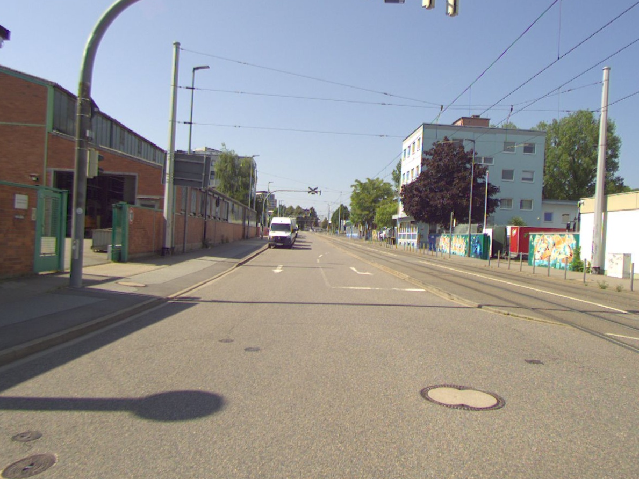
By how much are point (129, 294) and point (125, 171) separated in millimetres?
16441

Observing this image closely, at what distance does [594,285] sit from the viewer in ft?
62.0

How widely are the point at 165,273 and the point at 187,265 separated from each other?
376cm

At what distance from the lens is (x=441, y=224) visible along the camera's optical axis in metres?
52.4

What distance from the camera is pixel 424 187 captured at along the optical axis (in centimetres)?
6373

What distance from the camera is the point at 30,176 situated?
25.9 m

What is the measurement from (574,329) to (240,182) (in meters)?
68.6

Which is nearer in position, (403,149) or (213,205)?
(213,205)

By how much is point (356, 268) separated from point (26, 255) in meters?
14.0

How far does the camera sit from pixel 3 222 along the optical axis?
11.4m

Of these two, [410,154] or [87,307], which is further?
[410,154]

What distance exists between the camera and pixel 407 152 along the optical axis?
72474 mm

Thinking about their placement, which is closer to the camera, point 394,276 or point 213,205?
point 394,276

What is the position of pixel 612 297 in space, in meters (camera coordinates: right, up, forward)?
(8.04, -1.52, 14.67)

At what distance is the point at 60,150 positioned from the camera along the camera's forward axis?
84.6 feet

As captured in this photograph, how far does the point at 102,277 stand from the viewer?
44.2 ft

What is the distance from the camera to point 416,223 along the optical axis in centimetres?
6391

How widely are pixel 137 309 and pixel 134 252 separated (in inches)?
443

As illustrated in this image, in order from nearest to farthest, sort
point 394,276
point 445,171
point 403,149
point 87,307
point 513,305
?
point 87,307
point 513,305
point 394,276
point 445,171
point 403,149

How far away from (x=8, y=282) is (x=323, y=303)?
665 cm

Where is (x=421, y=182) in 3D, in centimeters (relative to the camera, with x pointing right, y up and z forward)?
(1024, 552, 5351)

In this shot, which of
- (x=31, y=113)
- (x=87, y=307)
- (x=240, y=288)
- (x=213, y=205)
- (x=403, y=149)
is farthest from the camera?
(x=403, y=149)

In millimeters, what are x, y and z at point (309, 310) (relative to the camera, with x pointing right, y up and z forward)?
(-195, -1329, 10453)
